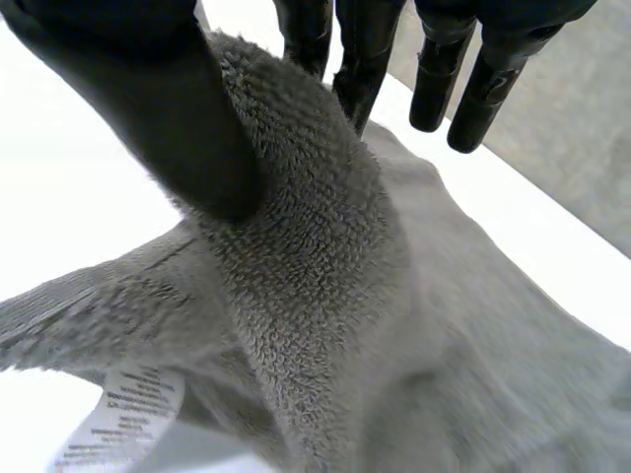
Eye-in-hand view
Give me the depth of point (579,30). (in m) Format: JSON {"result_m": 0.59}
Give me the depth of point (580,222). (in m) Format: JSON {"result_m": 0.59}
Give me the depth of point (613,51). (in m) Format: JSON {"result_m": 0.56}
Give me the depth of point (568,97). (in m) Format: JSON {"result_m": 0.61}
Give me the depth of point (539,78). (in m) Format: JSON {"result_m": 0.64}
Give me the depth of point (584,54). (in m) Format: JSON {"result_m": 0.59}
